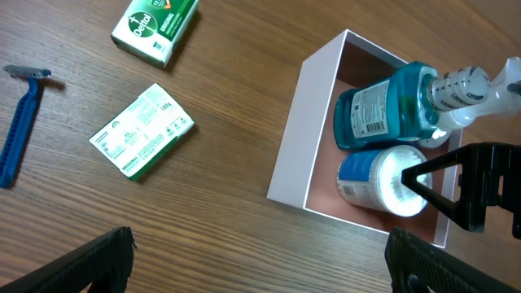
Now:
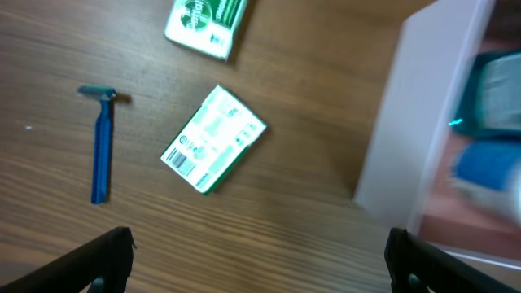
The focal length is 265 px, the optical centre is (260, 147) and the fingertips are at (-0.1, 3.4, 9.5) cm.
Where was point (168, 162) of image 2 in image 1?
[97, 144]
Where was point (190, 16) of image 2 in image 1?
[137, 24]
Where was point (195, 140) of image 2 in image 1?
[128, 126]
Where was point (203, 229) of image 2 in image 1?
[121, 221]
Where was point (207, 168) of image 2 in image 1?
[136, 153]
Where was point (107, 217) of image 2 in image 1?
[5, 206]
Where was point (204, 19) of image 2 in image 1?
[150, 29]
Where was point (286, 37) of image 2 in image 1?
[216, 59]
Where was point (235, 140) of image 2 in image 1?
[166, 130]
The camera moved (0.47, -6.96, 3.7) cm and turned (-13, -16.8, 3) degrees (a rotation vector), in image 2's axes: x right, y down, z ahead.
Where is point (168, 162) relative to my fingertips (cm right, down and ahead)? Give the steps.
In image 1: (97, 144)
Lens distortion: small
Corrected for the turn = (97, 144) rotated by (13, 16.8, -3) degrees = (186, 92)
Parallax in y = 92 − 162 = -70 px
Pixels from centre = 92 − 147 = -55 px
Depth = (focal length × move down − pixels from centre × move ahead) / parallax = (265 × (-6.96) − (-55) × 3.7) / (-70) = (-1844.4 − (-203.5)) / (-70) = -1640.9 / (-70) = 23.4 cm
Right of the camera = (x − centre x) × depth / focal length = (168 − 260) × 23.4 / 265 = -8.1 cm
Down from the camera = (y − centre y) × depth / focal length = (162 − 147) × 23.4 / 265 = 1.3 cm
From the fingertips = (right, down, depth) − fingertips = (-8.1, 1.3, 23.4) − (-0.1, 3.4, 9.5) = (-8.0, -2.1, 13.9) cm
Between the fingers? no
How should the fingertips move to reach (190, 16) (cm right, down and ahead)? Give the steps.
In image 1: (137, 24)
Lens distortion: small
Corrected for the turn = (137, 24) rotated by (13, 16.8, -3) degrees = (205, -37)
Parallax in y = -37 − 16 = -53 px
Pixels from centre = -37 − 147 = -184 px
Depth = (focal length × move down − pixels from centre × move ahead) / parallax = (265 × (-6.96) − (-184) × 3.7) / (-53) = (-1844.4 − (-680.8)) / (-53) = -1163.6 / (-53) = 22.0 cm
Right of the camera = (x − centre x) × depth / focal length = (190 − 260) × 22.0 / 265 = -5.8 cm
Down from the camera = (y − centre y) × depth / focal length = (16 − 147) × 22.0 / 265 = -10.9 cm
From the fingertips = (right, down, depth) − fingertips = (-5.8, -10.9, 22.0) − (-0.1, 3.4, 9.5) = (-5.7, -14.3, 12.5) cm
Between the fingers? no
